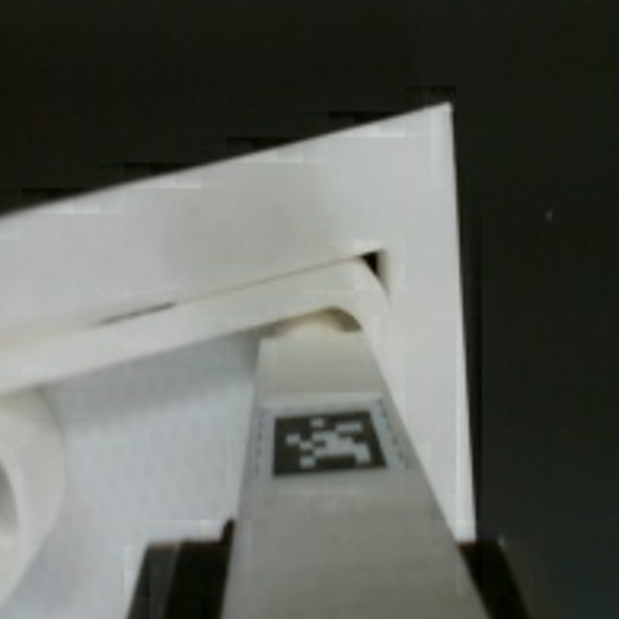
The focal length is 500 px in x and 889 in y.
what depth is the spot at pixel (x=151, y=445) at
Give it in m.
About 0.177m from the camera.

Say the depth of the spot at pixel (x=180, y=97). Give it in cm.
About 17.0cm from the camera.

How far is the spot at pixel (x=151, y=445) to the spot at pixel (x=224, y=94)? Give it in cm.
Estimated: 7.3cm.

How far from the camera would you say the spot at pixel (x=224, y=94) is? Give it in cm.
About 17.0cm.

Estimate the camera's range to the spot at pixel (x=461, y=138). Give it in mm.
It's about 173mm away.

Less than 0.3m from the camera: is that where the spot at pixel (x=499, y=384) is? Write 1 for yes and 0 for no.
1

